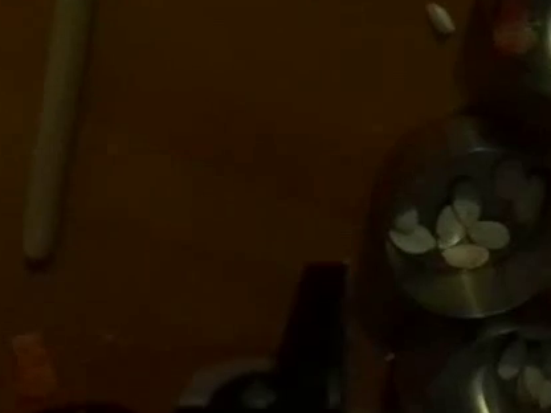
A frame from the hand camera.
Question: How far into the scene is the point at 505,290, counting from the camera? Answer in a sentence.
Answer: In this image, the depth of the point at 505,290 is roughly 367 mm.

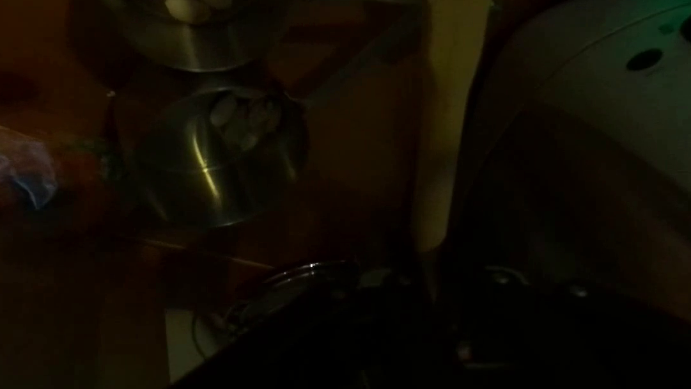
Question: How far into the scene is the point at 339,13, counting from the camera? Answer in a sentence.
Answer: In this image, the depth of the point at 339,13 is roughly 221 mm.

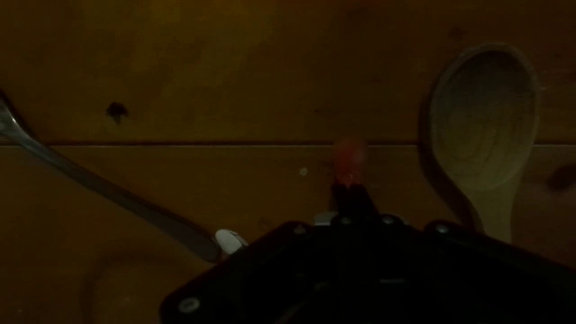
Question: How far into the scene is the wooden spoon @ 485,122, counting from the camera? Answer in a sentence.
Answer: In this image, the depth of the wooden spoon @ 485,122 is roughly 166 mm.

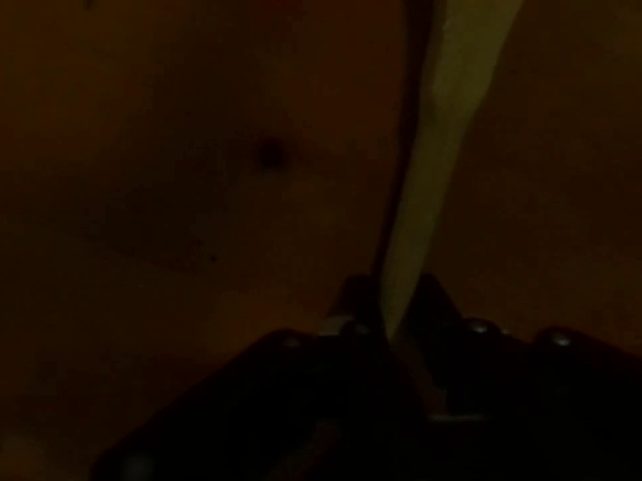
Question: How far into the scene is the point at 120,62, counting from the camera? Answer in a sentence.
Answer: In this image, the depth of the point at 120,62 is roughly 123 mm.

